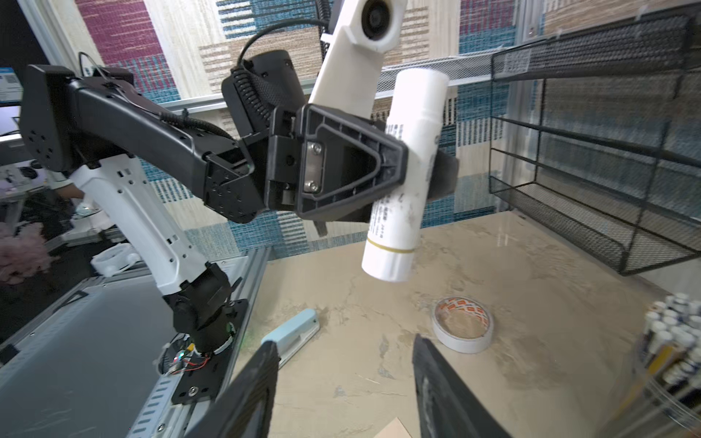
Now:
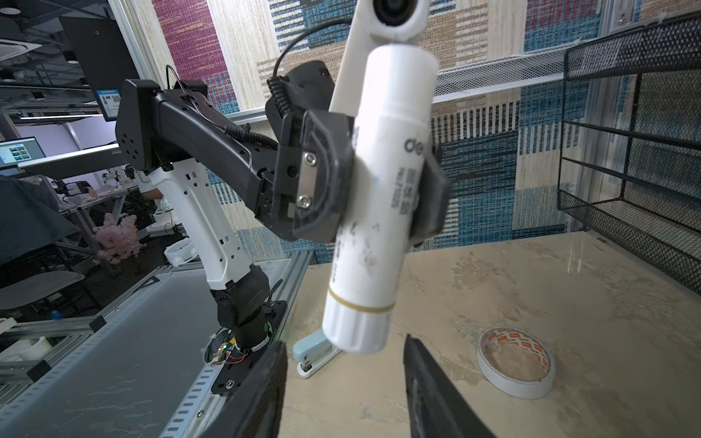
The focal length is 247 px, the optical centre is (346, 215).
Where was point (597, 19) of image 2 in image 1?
[513, 30]
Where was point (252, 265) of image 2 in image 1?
[208, 263]
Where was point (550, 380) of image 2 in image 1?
[490, 334]
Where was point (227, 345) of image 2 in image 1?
[184, 352]
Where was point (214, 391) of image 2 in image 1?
[175, 401]
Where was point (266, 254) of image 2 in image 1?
[219, 254]
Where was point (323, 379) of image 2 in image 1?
[294, 368]
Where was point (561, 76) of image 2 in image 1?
[489, 77]
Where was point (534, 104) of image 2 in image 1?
[468, 101]
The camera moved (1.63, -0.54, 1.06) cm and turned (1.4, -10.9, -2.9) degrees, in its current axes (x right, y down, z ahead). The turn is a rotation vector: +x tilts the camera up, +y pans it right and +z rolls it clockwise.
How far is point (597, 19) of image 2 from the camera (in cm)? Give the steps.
Same point in image 1: (513, 30)
Lens distortion: small, but non-square pixels can throw off triangulation
Estimated depth ≈ 50.4 cm
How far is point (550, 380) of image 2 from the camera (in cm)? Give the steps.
Same point in image 1: (490, 334)
Lens distortion: small, but non-square pixels can throw off triangulation
Estimated depth ≈ 31.0 cm
